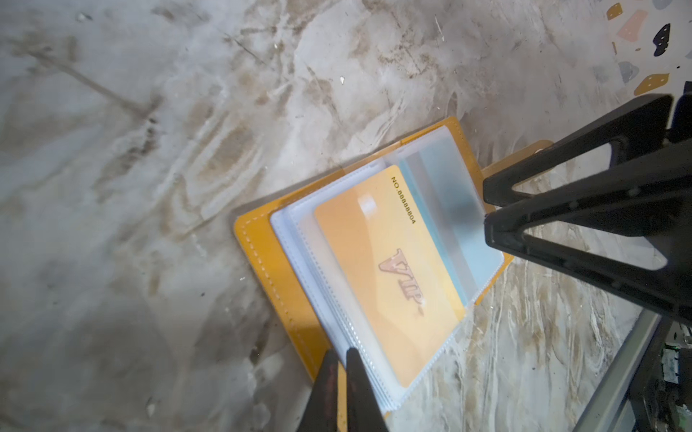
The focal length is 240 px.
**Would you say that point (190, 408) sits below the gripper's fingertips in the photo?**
yes

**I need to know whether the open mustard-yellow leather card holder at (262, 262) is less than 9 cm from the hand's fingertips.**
yes

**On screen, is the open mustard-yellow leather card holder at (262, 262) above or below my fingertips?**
above

